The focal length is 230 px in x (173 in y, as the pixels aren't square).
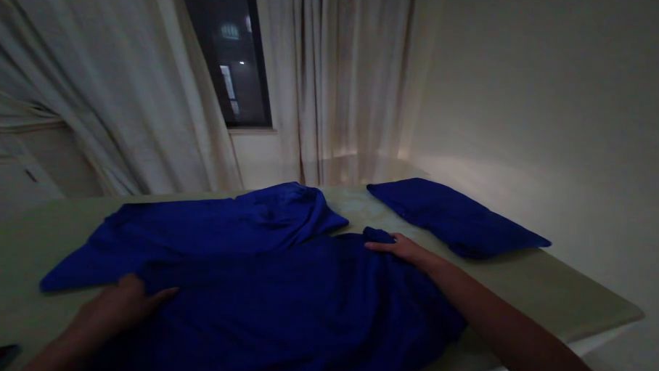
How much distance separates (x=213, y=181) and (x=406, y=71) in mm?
1560

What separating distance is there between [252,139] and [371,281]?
1442 millimetres

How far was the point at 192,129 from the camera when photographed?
1354mm

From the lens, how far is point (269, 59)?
124.3 cm

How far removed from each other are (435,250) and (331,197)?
438 millimetres

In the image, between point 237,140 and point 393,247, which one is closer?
point 393,247

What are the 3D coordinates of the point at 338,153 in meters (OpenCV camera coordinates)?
(0.069, -0.313, 1.697)

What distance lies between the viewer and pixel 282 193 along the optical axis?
790mm

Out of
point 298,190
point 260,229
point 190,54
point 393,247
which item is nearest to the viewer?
point 393,247

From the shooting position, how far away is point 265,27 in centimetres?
115.4

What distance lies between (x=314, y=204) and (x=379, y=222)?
8.34 inches

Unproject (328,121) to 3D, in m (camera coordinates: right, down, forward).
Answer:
(-0.001, -0.545, 1.460)

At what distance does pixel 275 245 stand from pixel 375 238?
0.24 metres

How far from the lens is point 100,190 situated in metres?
1.42

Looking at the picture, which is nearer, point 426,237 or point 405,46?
point 426,237

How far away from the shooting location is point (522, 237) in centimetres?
56.1

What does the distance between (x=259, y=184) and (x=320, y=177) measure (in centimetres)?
45.6

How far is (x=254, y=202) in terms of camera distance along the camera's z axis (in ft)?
2.41

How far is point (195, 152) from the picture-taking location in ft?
4.73

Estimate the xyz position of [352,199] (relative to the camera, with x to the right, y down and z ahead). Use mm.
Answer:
(86, 69, 834)

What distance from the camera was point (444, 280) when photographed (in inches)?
14.56

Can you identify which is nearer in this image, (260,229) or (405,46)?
(260,229)

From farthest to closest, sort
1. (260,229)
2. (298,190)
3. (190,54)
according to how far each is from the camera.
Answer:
(190,54)
(298,190)
(260,229)
